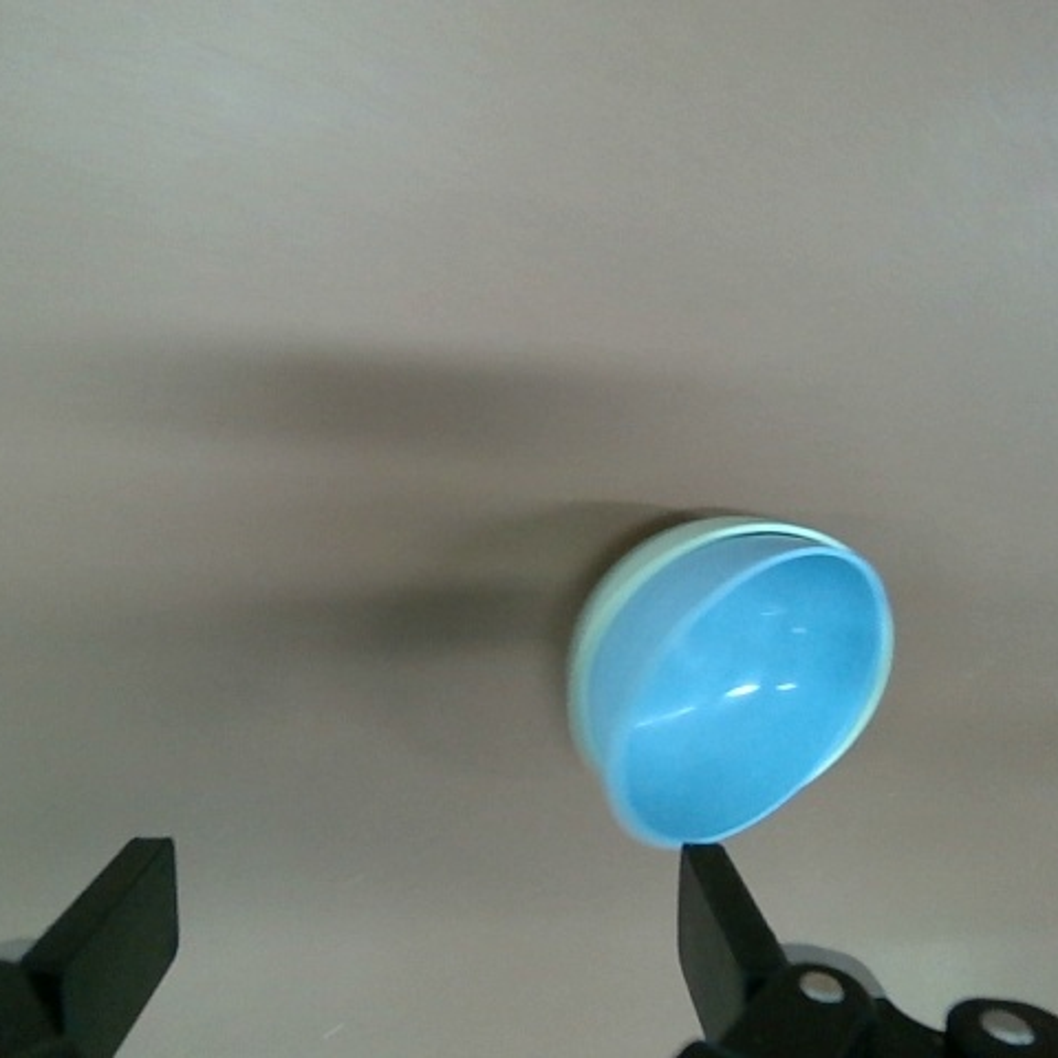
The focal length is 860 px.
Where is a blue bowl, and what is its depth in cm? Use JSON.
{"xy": [730, 651], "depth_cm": 36.5}
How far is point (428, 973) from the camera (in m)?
0.440
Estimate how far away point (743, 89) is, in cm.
31.4
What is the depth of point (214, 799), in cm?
38.1
